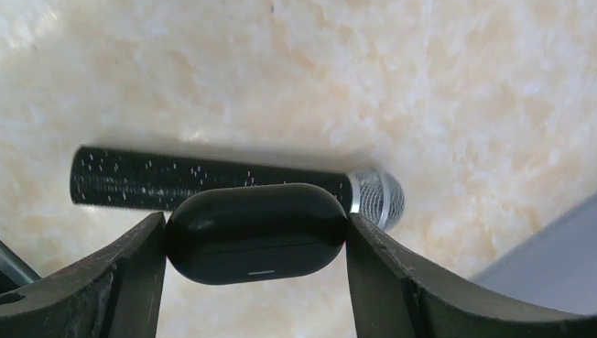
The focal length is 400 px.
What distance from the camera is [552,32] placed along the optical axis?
338mm

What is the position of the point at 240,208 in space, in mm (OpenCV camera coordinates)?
(-19, 13, 130)

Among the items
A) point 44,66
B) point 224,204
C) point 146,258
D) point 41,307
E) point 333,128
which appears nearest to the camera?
point 41,307

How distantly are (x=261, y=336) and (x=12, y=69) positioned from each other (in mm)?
283

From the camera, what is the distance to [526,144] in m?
0.368

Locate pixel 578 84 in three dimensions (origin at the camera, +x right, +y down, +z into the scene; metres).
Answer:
(0.245, -0.074, 0.363)

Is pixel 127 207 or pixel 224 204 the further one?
pixel 127 207

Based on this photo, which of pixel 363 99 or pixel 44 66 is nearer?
pixel 44 66

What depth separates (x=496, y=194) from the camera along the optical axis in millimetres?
378

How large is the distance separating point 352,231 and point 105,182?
0.171 metres

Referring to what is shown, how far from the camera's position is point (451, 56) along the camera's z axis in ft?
1.043

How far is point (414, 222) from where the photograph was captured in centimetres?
36.0

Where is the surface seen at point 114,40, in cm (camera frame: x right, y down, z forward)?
(-11.8, -8.2, 24.5)

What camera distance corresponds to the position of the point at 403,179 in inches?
13.43

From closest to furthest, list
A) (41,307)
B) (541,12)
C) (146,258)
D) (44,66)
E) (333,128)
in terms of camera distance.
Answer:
(41,307)
(146,258)
(44,66)
(333,128)
(541,12)

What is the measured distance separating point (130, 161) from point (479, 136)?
0.283 meters

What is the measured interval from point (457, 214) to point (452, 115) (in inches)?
3.71

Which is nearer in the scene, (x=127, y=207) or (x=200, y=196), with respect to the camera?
(x=200, y=196)

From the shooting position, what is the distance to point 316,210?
0.135 m

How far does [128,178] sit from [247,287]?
0.475 ft

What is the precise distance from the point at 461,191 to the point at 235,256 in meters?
0.288

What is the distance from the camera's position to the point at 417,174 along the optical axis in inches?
13.55

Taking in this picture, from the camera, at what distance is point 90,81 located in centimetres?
24.8
